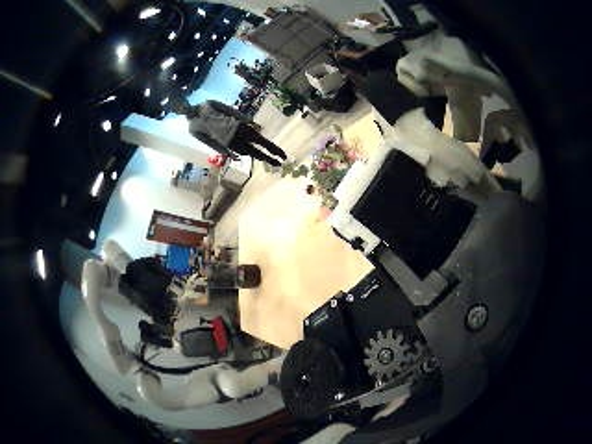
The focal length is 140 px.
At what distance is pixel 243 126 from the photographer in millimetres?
1382

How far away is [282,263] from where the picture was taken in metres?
0.556

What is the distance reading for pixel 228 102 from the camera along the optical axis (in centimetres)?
397.4

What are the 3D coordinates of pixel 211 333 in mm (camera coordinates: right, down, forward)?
(-1203, 1747, 1522)

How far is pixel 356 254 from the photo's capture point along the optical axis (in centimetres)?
35.4

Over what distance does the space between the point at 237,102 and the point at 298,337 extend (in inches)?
254.44

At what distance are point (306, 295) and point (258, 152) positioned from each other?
5.927ft

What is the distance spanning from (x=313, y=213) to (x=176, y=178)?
474.9cm

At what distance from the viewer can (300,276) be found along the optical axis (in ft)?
1.554

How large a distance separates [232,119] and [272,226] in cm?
143.1

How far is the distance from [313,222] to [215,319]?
2083 mm

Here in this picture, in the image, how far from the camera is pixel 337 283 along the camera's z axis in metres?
0.369

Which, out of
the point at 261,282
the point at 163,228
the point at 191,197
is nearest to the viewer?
the point at 261,282

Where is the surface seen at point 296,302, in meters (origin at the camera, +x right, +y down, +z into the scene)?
(0.020, 0.302, 0.455)

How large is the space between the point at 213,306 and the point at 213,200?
8.283 ft

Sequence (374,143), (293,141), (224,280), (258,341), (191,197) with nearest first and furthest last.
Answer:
(374,143) < (224,280) < (258,341) < (293,141) < (191,197)

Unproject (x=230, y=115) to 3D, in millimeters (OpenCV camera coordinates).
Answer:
(-686, -1162, 1261)

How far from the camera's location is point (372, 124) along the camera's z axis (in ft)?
1.252

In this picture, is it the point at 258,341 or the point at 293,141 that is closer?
the point at 258,341

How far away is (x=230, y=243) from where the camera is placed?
2.910 metres

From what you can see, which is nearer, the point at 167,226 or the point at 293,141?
the point at 293,141

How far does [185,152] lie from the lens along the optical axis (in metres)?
2.671

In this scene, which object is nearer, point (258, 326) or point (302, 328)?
point (302, 328)
